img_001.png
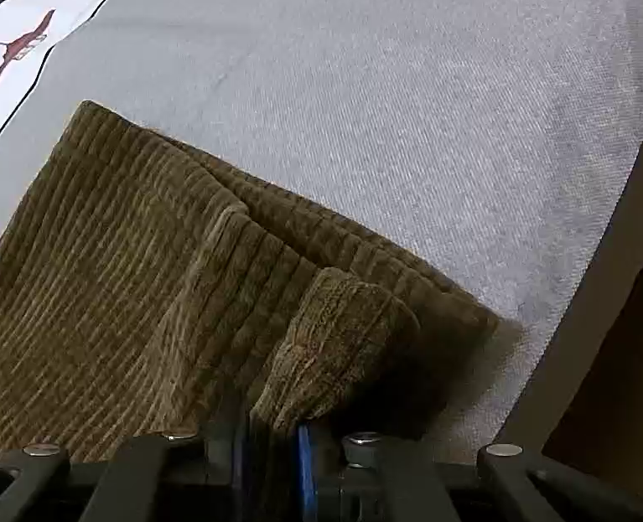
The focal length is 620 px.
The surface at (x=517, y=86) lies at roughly 19 centimetres from the camera.
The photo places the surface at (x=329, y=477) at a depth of 9 centimetres.
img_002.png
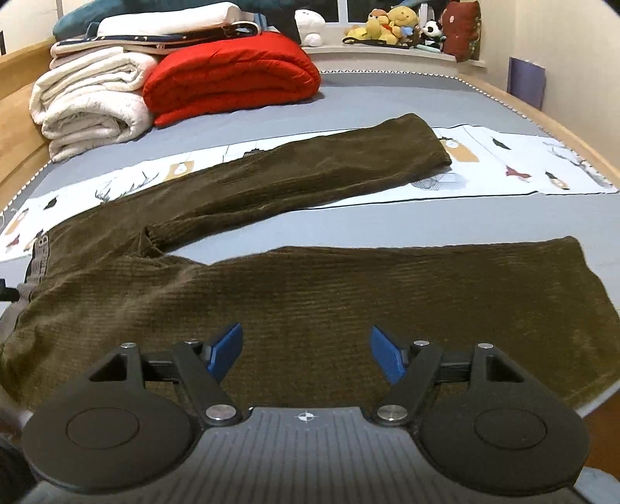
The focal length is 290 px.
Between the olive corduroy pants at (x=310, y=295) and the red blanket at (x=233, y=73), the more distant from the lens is the red blanket.
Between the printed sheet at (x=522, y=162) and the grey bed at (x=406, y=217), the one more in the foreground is the grey bed.
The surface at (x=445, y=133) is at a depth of 54 centimetres.
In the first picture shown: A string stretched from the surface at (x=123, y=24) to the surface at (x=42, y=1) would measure 15 centimetres.
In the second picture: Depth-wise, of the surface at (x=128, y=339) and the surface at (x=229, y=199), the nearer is the surface at (x=128, y=339).
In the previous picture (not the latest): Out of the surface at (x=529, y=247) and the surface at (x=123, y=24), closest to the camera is the surface at (x=529, y=247).
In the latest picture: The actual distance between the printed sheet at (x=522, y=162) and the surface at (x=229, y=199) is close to 57 centimetres.
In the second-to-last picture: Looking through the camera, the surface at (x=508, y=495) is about 7 centimetres away.
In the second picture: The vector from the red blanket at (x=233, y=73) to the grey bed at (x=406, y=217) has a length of 65 centimetres.
